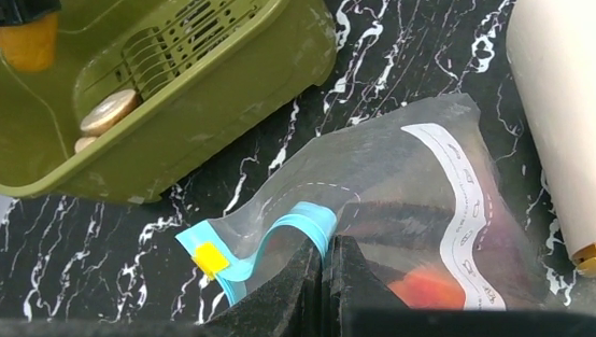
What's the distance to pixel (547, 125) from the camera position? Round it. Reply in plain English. From the viewpoint of this photo, pixel (547, 125) is 28 centimetres away.
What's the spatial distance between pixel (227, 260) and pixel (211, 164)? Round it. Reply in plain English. The direct distance between pixel (227, 260) and pixel (211, 164) works out to 40 centimetres.
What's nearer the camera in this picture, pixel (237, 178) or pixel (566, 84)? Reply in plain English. Out of pixel (237, 178) and pixel (566, 84), closest to the camera is pixel (566, 84).
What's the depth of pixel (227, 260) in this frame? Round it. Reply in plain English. In this image, the depth of pixel (227, 260) is roughly 20 centimetres.
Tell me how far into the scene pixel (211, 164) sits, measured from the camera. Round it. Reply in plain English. Relative to the camera, pixel (211, 164) sits at a depth of 58 centimetres.
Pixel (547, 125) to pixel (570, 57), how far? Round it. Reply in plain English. Pixel (570, 57) lies at a distance from pixel (547, 125) of about 5 centimetres.
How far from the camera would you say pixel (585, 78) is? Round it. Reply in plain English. Looking through the camera, pixel (585, 78) is about 24 centimetres away.
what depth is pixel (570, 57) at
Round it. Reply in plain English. The depth of pixel (570, 57) is 25 centimetres.
